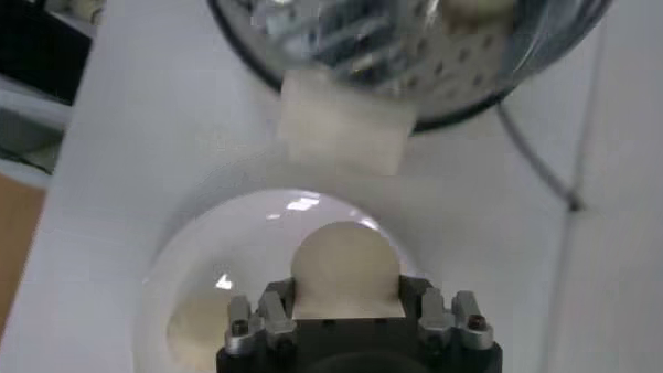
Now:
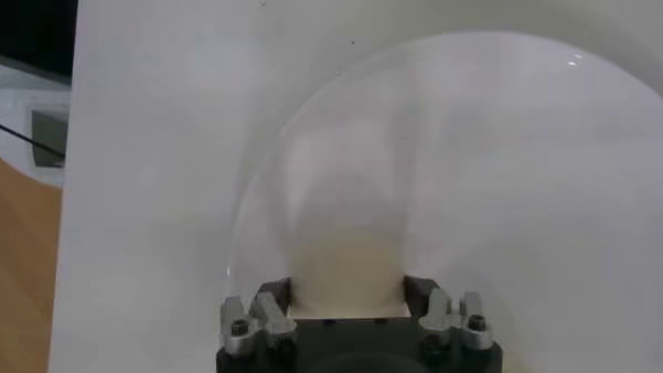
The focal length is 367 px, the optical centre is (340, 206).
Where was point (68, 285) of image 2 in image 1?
[22, 294]
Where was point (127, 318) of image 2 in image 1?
[60, 322]
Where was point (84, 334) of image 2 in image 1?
[26, 329]
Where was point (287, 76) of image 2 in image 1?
[199, 184]
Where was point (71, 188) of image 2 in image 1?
[38, 229]
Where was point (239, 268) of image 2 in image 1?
[142, 302]
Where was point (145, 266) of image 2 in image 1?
[80, 289]
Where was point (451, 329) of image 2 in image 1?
on the gripper
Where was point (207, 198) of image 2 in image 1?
[132, 252]
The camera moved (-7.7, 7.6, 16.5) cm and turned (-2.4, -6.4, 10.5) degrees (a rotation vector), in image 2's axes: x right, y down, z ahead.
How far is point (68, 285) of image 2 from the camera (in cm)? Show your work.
In image 1: (22, 294)
Lens distortion: small
With the camera's turn undone = (22, 294) rotated by (2.4, 6.4, -10.5) degrees = (108, 319)
Disparity in x = 108 − 68 = 40 px
Pixels from centre = 108 − 340 = -232 px
Depth = (focal length × move right − pixels from centre × move ahead) ÷ disparity = (367 × (-7.7) − (-232) × 16.5) ÷ 40 = (-2825.9 − (-3828)) ÷ 40 = 1002.1 ÷ 40 = 25.1 cm
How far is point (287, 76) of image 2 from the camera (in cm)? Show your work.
In image 1: (199, 184)
Lens distortion: small
With the camera's turn undone = (199, 184) rotated by (2.4, 6.4, -10.5) degrees = (241, 191)
Disparity in y = 191 − 76 = 115 px
Pixels from centre = 191 − 206 = -15 px
Depth = (focal length × move down − pixels from centre × move ahead) ÷ disparity = (367 × 7.6 − (-15) × 16.5) ÷ 115 = (2789.2 − (-247.5)) ÷ 115 = 3036.7 ÷ 115 = 26.4 cm
